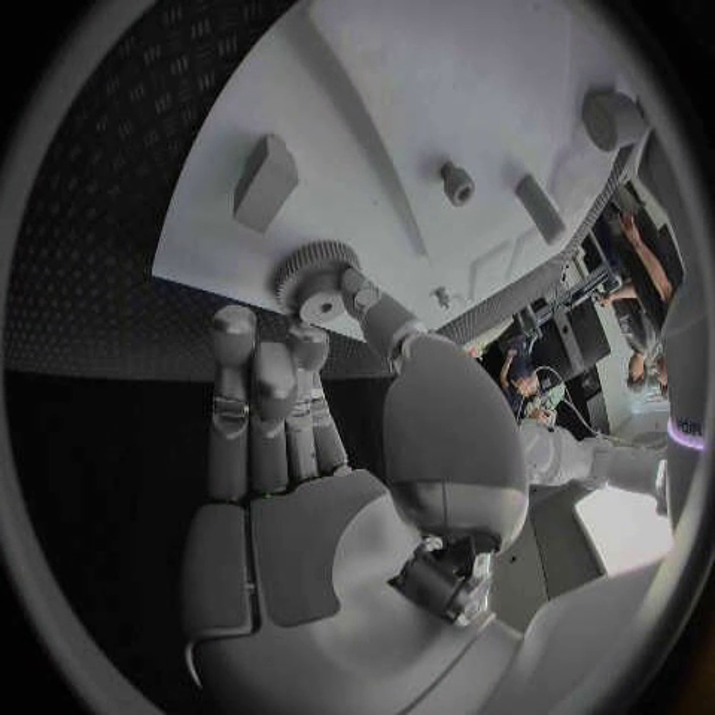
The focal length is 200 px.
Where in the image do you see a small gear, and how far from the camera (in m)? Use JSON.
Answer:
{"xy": [313, 282], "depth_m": 0.110}

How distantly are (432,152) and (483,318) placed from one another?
1.601ft

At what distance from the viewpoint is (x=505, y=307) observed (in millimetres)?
438

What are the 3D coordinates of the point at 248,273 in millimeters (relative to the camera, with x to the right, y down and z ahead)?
(-60, -38, 103)

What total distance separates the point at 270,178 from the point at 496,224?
0.154m

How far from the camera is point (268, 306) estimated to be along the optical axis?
13.5cm

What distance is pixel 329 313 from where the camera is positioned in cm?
13.3

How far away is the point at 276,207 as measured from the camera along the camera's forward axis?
5.4 centimetres

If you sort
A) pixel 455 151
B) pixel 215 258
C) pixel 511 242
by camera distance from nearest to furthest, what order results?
pixel 455 151 → pixel 215 258 → pixel 511 242

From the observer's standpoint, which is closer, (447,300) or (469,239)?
(469,239)

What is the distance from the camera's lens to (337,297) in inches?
4.74

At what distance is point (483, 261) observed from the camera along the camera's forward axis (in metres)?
0.182

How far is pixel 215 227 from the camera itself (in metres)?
0.071

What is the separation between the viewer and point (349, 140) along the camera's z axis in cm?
6.3

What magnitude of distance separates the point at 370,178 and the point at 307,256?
0.046 meters

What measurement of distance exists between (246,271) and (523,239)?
269 mm

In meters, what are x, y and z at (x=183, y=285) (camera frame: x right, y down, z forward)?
(-0.099, -0.034, 0.091)

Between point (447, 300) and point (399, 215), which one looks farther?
point (447, 300)
